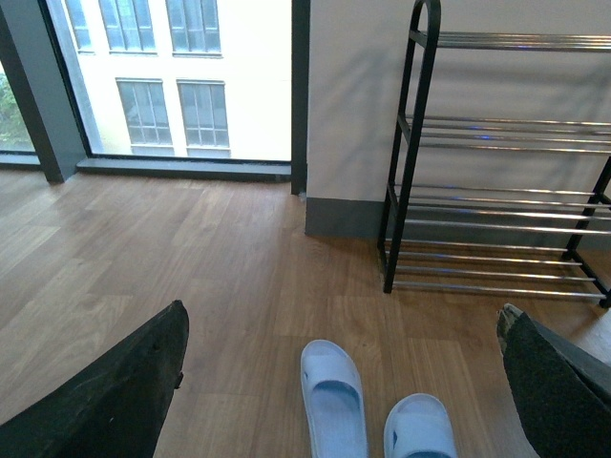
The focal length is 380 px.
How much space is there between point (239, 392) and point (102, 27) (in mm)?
1392

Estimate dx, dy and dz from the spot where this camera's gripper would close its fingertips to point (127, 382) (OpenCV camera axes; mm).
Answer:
(-42, 7, -30)

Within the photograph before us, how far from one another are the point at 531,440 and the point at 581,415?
1.9cm

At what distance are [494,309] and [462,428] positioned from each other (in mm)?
303

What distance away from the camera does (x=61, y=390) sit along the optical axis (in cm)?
6.5

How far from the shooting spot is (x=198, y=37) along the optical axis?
1.359 m

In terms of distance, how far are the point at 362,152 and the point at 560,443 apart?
870mm

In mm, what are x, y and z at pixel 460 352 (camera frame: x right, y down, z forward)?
(295, 224, 717)

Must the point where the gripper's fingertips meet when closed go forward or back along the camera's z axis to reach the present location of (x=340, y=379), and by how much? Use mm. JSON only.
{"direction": "forward", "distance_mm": 521}

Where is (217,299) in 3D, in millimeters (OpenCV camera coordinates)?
(-191, 142, 831)

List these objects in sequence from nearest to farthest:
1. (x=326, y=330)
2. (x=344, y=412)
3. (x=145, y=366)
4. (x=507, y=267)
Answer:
1. (x=145, y=366)
2. (x=344, y=412)
3. (x=326, y=330)
4. (x=507, y=267)

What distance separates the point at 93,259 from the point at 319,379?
2.221 ft

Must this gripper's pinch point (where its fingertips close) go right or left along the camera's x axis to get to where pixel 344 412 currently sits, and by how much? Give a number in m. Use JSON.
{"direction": "right", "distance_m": 0.054}

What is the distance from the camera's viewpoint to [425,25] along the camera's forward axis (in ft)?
2.270

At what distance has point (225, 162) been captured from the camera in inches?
57.43

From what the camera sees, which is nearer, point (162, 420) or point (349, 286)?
point (162, 420)

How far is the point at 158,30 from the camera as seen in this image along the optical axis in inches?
53.39

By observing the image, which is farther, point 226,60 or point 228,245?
point 226,60

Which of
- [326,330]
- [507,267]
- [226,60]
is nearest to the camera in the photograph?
[326,330]

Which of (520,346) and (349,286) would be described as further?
(349,286)

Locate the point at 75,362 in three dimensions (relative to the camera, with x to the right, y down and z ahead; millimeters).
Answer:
(-421, 235, 693)

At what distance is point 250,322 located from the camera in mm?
778

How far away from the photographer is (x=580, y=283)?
886 mm

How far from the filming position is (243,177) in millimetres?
1389

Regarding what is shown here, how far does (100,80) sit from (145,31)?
279mm

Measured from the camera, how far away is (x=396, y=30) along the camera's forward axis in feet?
2.416

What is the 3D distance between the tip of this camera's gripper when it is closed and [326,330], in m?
0.685
